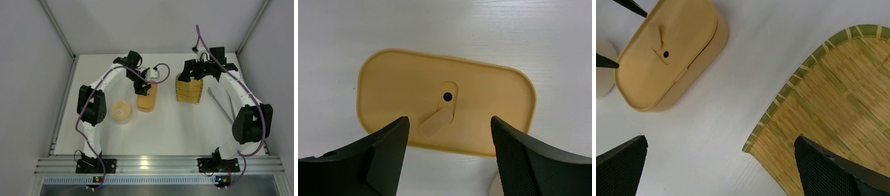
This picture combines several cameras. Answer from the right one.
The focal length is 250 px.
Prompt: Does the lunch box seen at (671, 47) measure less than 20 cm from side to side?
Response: yes

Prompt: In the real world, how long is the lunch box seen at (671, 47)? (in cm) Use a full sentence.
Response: Along its longest axis, the lunch box seen at (671, 47) measures 18.9 cm.

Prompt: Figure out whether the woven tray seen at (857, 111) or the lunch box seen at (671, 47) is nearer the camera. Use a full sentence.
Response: From the camera's viewpoint, the closer of the lunch box seen at (671, 47) and the woven tray seen at (857, 111) is the woven tray.

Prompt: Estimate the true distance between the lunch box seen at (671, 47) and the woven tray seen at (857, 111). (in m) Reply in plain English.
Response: Straight-line distance, the lunch box seen at (671, 47) to the woven tray seen at (857, 111): 0.249 m.

